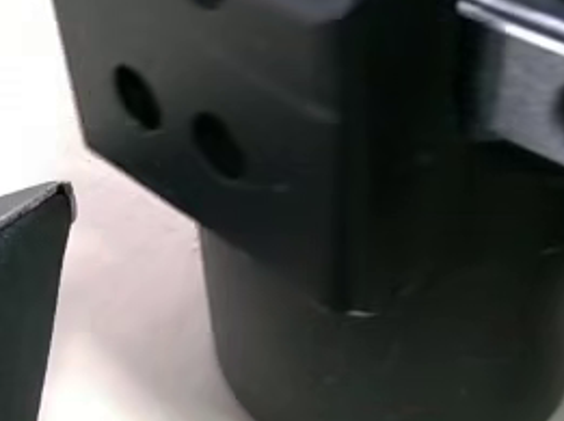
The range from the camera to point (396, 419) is 93 millimetres.
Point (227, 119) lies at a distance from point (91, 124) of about 19 millimetres.
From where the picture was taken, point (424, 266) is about 70 millimetres away.
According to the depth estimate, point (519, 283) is 81 millimetres from the camera.
